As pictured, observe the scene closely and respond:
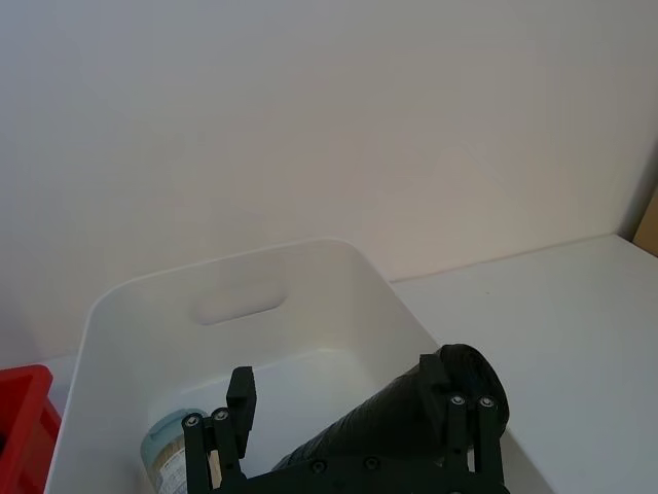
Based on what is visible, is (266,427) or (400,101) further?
(400,101)

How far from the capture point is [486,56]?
0.36m

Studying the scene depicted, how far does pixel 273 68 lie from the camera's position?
1.037ft

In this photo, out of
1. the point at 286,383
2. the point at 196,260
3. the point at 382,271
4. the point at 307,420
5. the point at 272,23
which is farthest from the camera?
the point at 382,271

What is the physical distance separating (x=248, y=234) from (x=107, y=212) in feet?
0.40

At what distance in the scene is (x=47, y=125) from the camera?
29.4 centimetres

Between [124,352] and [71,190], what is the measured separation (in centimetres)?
13.7

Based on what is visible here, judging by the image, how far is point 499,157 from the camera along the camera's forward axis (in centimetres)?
41.8

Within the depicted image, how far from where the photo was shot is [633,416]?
1.041 ft

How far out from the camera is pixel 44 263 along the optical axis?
0.35 m

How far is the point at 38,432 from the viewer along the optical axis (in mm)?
260

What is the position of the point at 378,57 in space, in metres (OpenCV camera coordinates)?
(0.043, -0.157, 0.333)

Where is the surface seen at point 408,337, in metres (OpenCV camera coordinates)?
(0.054, 0.059, 0.267)

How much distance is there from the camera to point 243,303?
33.9cm

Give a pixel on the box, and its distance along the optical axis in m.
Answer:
(298,401), 0.337 m

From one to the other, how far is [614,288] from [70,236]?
0.55 metres

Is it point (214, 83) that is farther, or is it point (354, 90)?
point (354, 90)

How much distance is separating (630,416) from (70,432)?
38.9 cm
